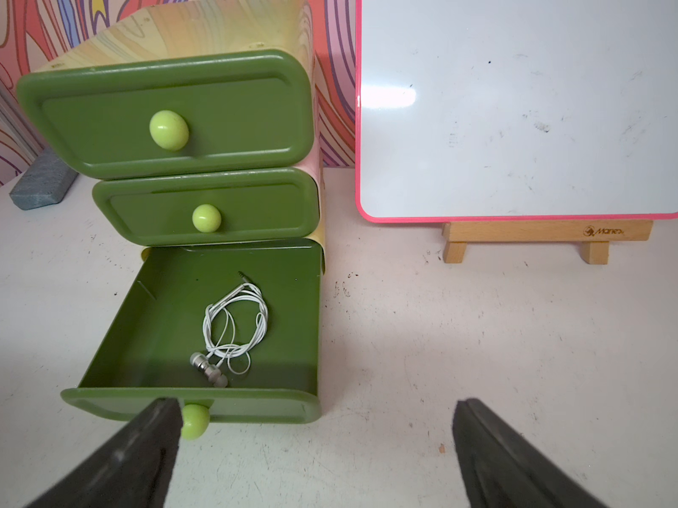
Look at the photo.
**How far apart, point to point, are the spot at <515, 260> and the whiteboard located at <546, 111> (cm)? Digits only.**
15.2

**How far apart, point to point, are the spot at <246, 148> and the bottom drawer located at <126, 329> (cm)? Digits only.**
21.3

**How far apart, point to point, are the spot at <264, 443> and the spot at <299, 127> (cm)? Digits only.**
24.1

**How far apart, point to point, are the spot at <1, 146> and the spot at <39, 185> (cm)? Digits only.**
22.0

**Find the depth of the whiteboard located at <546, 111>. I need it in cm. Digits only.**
29.7

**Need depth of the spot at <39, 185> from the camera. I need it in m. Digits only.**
0.465

